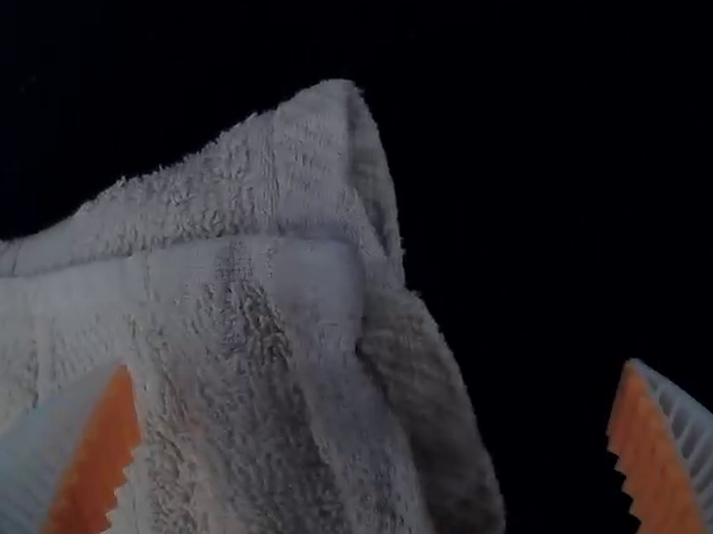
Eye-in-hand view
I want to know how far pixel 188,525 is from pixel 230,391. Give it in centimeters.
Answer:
2.9 centimetres
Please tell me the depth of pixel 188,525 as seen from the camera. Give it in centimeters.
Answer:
12.9 centimetres
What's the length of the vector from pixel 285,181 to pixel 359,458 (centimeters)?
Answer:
5.1 centimetres
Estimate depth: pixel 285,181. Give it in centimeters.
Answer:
13.0 centimetres
